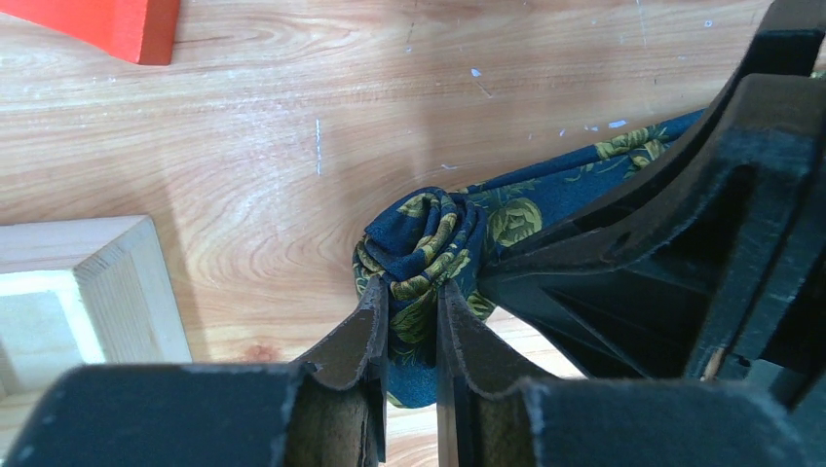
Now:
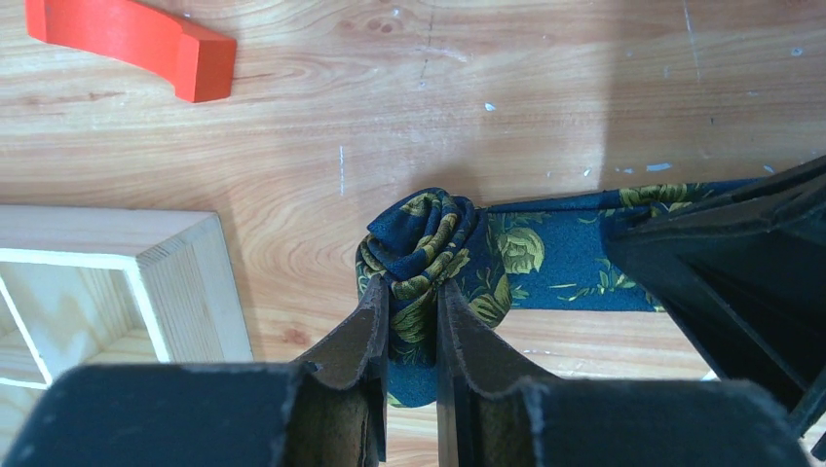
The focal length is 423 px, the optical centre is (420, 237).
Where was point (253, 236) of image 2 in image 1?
[203, 239]
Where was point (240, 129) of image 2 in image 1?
[184, 106]
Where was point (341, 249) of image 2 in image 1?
[317, 239]
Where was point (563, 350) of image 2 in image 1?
hidden
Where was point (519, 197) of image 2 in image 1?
[504, 161]
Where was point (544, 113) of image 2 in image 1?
[526, 77]
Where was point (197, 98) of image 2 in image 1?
[143, 59]
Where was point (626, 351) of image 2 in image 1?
hidden
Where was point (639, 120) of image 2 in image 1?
[602, 82]
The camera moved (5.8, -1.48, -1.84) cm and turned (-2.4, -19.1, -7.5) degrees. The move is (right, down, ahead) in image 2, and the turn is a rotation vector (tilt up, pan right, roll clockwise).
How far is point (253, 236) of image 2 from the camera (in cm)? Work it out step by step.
Match in image 1: (203, 239)
Lens distortion: small
With the camera's turn undone = (203, 239) rotated by (2.4, 19.1, 7.5) degrees = (362, 205)
Disparity in x = 362 - 253 = 109 px
Pixels from centre = 362 - 420 = -58 px
Depth = (focal length * move right - pixels from centre * move ahead) / disparity = (423 * 5.8 - (-58) * (-1.84)) / 109 = (2453.4 - 106.72) / 109 = 2346.68 / 109 = 21.5 cm
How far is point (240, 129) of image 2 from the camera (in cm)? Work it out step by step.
Match in image 1: (184, 106)
Lens distortion: small
With the camera's turn undone = (184, 106) rotated by (2.4, 19.1, 7.5) degrees = (360, 83)
Disparity in x = 360 - 240 = 120 px
Pixels from centre = 360 - 420 = -60 px
Depth = (focal length * move right - pixels from centre * move ahead) / disparity = (423 * 5.8 - (-60) * (-1.84)) / 120 = (2453.4 - 110.4) / 120 = 2343 / 120 = 19.5 cm
